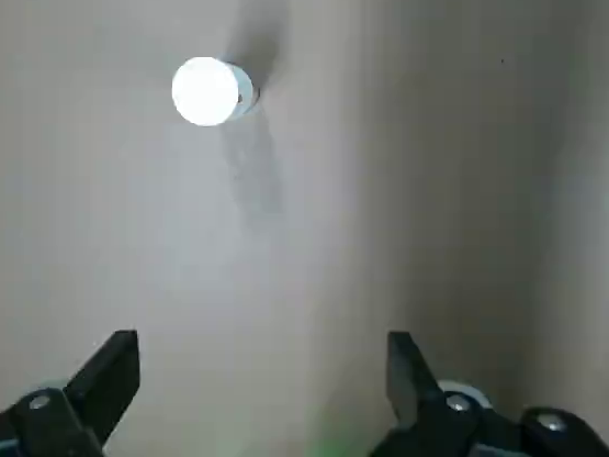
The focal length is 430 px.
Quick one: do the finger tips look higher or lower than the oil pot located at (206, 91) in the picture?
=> lower
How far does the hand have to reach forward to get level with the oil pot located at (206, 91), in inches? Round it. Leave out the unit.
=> 9
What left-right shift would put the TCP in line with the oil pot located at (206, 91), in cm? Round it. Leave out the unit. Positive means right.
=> -7
